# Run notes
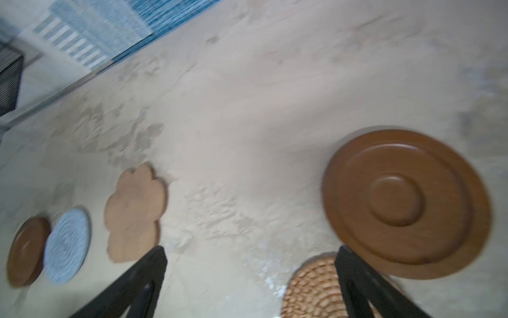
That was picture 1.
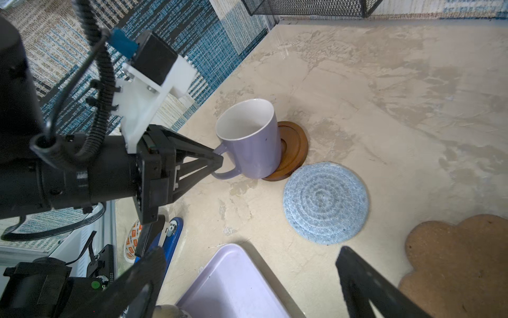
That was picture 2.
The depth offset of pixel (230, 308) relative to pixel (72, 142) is 9.2 cm.
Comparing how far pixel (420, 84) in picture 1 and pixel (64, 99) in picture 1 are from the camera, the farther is pixel (64, 99) in picture 1.
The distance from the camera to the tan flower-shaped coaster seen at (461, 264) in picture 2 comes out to 15.6 cm.
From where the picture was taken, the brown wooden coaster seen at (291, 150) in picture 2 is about 29.5 cm away.
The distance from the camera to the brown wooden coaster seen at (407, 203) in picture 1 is 14.6 cm.
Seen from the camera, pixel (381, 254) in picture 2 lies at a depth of 18.9 cm.
